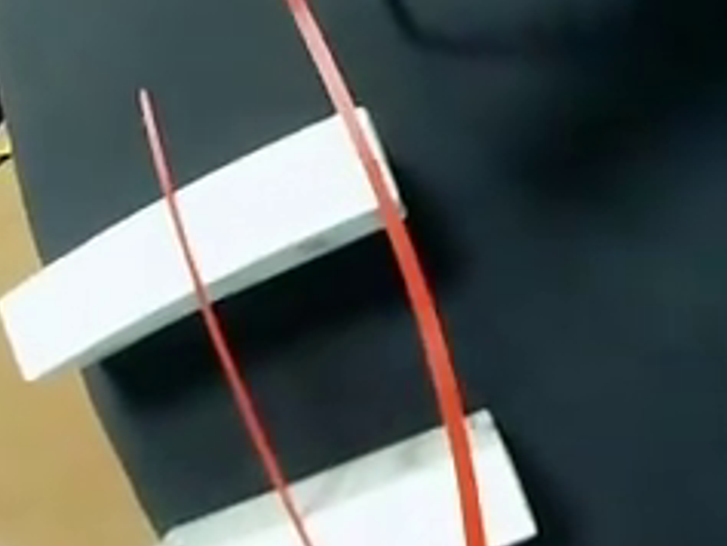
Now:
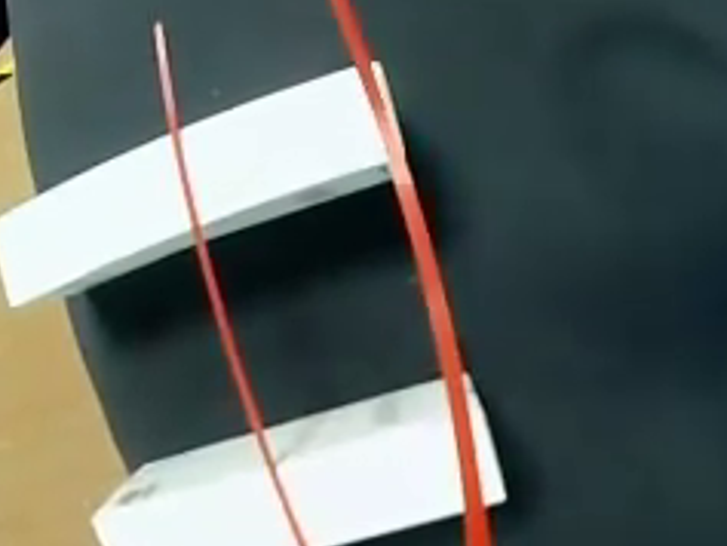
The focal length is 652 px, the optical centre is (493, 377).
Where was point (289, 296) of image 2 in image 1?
[304, 350]
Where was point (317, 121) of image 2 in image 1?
[307, 172]
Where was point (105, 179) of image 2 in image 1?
[106, 247]
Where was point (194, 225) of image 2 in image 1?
[198, 286]
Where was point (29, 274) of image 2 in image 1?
[38, 348]
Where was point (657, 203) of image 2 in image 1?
[661, 220]
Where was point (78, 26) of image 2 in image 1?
[68, 100]
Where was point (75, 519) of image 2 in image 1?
out of view
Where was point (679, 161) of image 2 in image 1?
[677, 174]
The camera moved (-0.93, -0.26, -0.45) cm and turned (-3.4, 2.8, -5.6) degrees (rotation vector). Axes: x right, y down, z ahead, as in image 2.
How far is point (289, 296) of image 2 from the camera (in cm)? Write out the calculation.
Match in image 1: (304, 350)
Lens distortion: too large to triangulate
Estimated depth ≈ 47.0 cm
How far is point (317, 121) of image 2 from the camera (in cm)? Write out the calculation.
Match in image 1: (307, 172)
Lens distortion: too large to triangulate
Estimated depth ≈ 34.4 cm
